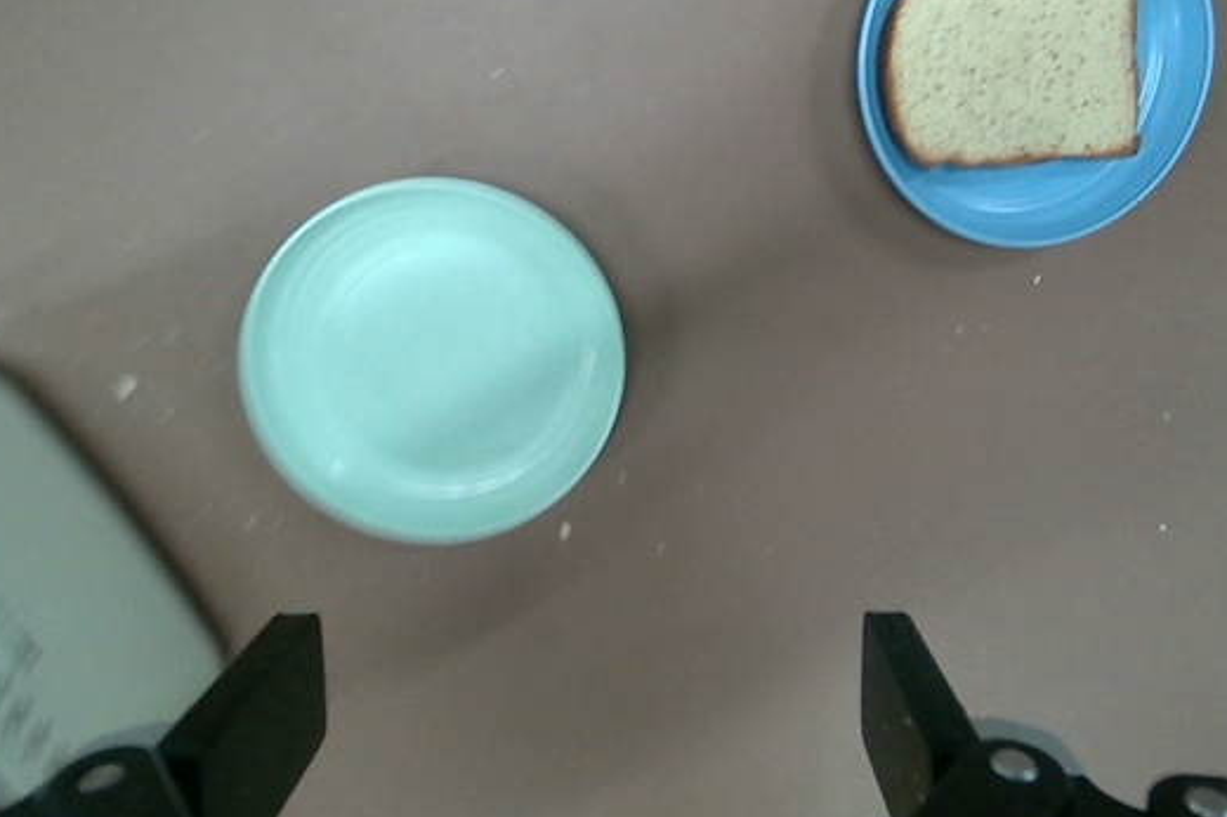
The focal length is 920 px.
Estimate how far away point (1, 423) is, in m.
0.447
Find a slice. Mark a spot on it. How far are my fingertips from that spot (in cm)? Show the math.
Where the fingertips would meet: at (596, 632), depth ≈ 16.4 cm
Slice: at (1011, 69), depth ≈ 47.6 cm
Forward = object depth - fingertip depth = 47.6 - 16.4 = 31.2 cm
Right of the fingertips ≈ 19.7 cm
Down from the fingertips ≈ -17.6 cm
Distance = √(forward² + right² + down²) = √(31.2² + 19.7² + (-17.6)²) = 40.9 cm
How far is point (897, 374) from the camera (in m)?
0.535
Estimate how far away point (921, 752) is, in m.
0.114
